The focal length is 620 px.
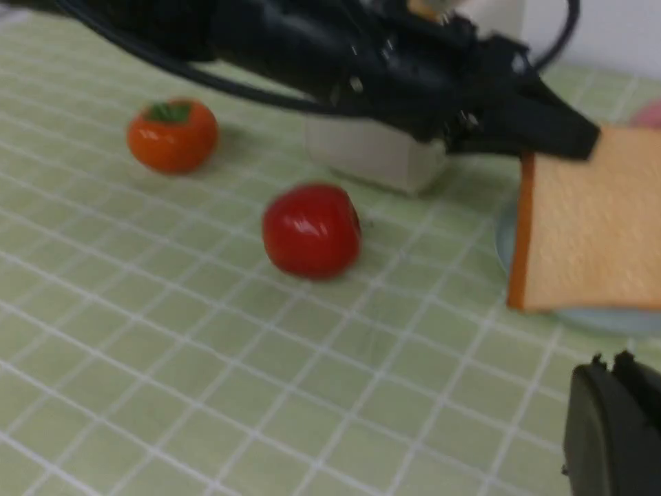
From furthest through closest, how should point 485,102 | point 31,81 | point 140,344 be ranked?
point 31,81 > point 140,344 > point 485,102

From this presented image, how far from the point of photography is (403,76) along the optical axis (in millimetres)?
307

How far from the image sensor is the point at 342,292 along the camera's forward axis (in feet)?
1.63

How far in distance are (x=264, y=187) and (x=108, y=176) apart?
163 mm

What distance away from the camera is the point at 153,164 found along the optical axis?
61.9cm

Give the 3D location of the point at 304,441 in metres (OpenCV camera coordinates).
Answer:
(-0.016, 0.123, 0.398)

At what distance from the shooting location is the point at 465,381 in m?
0.42

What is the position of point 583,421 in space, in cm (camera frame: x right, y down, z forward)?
(3.8, 2.6, 9.1)

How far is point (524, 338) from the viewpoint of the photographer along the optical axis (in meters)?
0.45

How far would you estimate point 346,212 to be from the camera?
47.6cm

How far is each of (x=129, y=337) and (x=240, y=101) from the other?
37.1cm

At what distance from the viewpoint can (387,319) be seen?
1.545 feet

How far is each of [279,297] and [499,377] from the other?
0.18 metres

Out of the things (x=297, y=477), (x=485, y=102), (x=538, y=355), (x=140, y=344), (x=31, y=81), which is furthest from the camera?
(x=31, y=81)

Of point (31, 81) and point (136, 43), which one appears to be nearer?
point (136, 43)

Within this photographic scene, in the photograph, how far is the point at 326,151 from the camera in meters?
0.58

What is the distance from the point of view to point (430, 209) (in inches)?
22.41

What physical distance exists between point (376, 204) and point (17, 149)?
409mm

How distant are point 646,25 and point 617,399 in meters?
0.75

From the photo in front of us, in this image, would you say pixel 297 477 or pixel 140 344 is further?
pixel 140 344

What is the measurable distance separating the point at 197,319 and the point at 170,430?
0.321 ft

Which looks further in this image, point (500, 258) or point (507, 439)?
point (500, 258)

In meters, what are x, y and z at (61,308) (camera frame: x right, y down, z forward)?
(-0.212, 0.048, 0.508)
